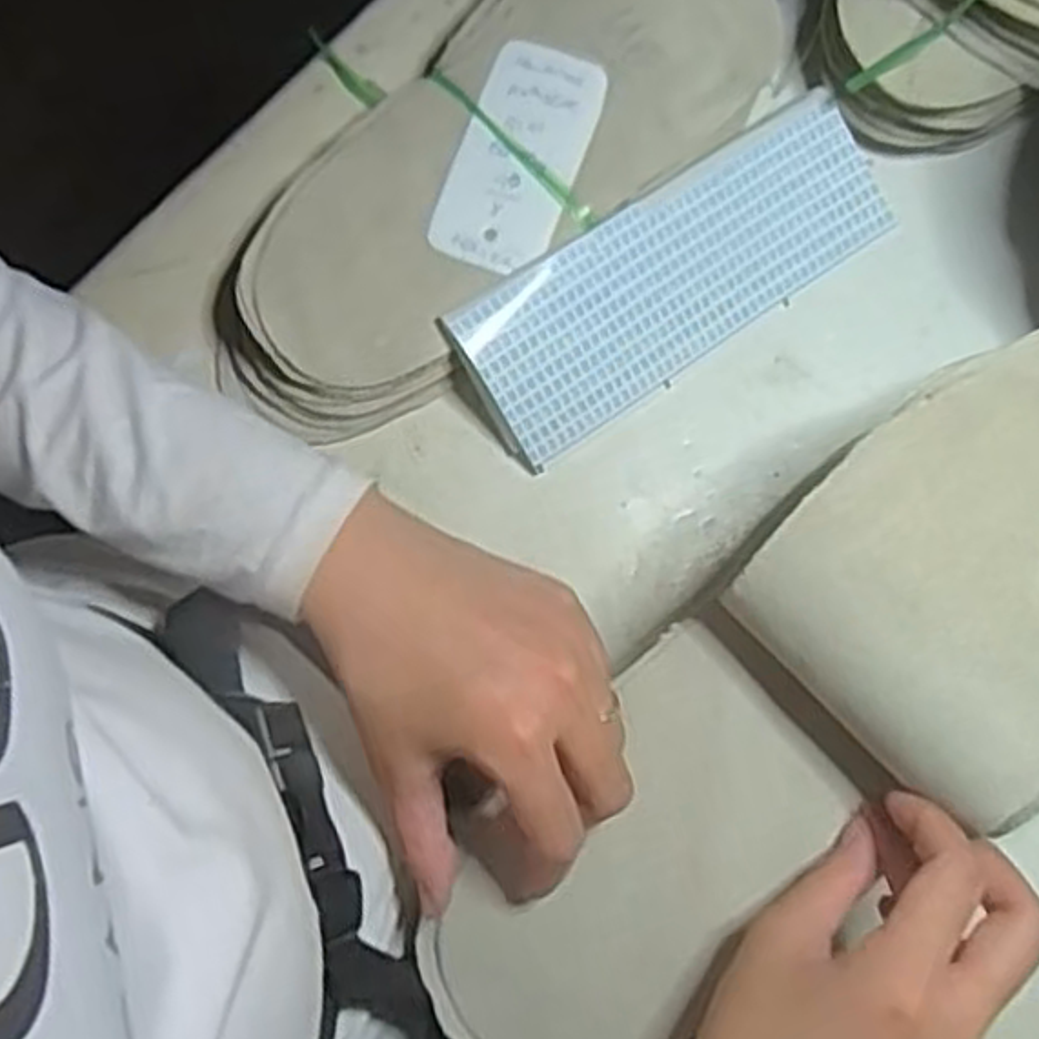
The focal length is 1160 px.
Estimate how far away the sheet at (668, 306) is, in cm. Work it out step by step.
Endpoints: (480, 405), (867, 156)
True size ~ 20.0 cm
Size in pixels = sqrt((867 - 480)**2 + (405 - 156)**2) = 460 px
Distance = focal length * true size / size in pixels = 1160 * 20.0 / 460 = 50.4 cm
